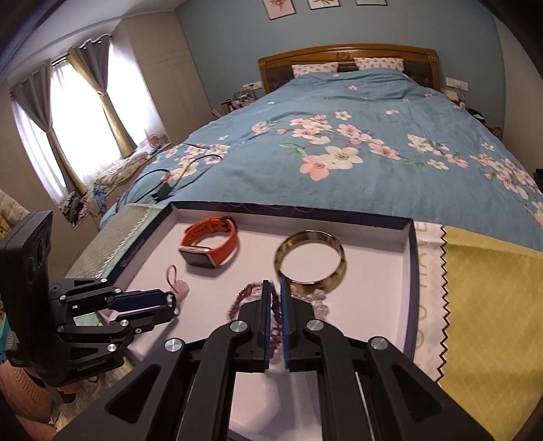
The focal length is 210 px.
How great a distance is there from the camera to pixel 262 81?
181.9 cm

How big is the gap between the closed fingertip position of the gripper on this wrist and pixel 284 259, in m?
0.059

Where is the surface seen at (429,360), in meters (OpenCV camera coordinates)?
(0.107, 0.085, 0.092)

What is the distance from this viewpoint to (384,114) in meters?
0.668

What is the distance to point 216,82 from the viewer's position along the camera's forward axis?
208.8cm

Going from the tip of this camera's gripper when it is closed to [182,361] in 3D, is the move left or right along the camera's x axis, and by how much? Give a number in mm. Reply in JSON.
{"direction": "left", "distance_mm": 33}

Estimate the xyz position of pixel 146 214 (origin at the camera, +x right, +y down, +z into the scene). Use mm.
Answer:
(-231, -38, 332)

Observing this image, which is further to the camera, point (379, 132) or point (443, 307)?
point (379, 132)

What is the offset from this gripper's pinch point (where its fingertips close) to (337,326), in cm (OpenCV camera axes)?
(4.5, 2.8, 0.3)

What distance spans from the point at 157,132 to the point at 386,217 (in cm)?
265.7

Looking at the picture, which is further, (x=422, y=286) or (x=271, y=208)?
(x=271, y=208)

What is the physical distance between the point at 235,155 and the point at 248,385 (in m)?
0.520

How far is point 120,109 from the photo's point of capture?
5.260 feet

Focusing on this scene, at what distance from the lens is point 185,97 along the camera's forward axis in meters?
2.025

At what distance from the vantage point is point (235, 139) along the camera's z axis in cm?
83.0

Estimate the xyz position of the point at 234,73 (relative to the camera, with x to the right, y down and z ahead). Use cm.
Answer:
(-45.2, -193.2, 191.0)

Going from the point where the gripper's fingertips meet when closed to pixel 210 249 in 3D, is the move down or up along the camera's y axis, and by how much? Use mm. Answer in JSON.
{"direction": "up", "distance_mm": 23}

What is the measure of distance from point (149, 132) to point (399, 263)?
9.376 ft

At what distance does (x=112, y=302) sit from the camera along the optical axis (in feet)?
0.469

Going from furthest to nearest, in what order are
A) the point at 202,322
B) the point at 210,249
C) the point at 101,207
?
the point at 101,207 → the point at 210,249 → the point at 202,322

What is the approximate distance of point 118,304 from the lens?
0.480 ft

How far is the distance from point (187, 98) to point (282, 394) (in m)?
2.878

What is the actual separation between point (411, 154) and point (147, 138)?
2.744m

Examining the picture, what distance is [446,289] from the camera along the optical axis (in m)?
0.119

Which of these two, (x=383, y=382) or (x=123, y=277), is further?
(x=123, y=277)

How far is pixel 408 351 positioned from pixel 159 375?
0.398 ft

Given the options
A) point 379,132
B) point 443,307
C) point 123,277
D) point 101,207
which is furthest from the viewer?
point 101,207
